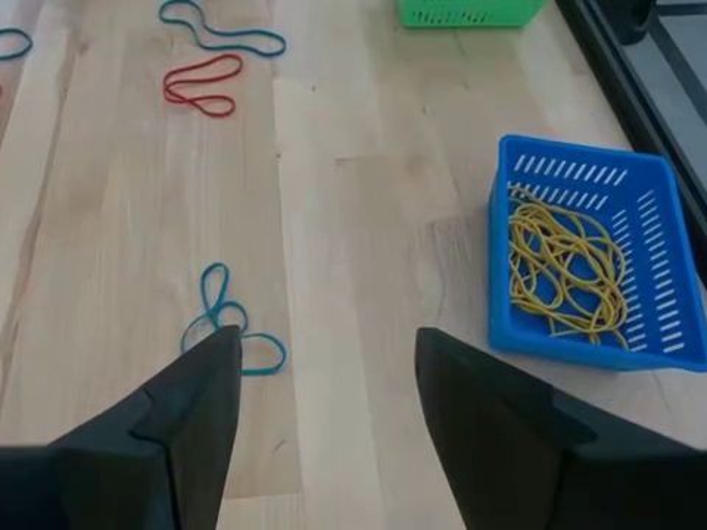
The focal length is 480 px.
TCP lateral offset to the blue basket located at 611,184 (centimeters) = 23 to the right
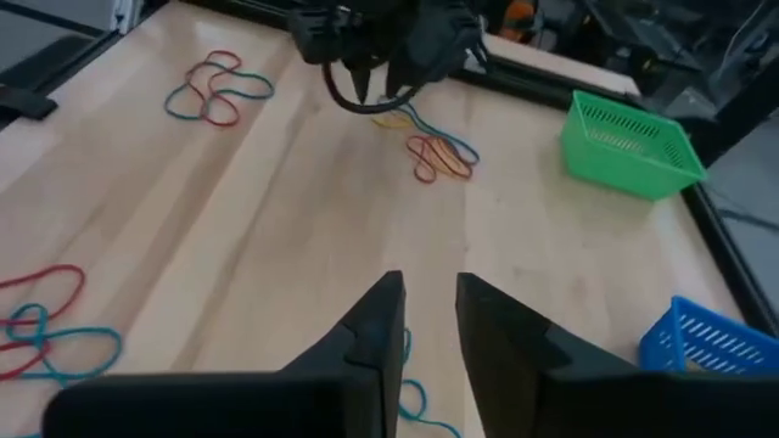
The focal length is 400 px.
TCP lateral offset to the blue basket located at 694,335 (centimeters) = 24 to the right
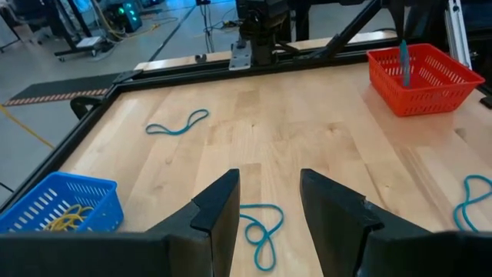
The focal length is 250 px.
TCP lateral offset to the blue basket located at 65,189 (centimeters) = 25 to the left
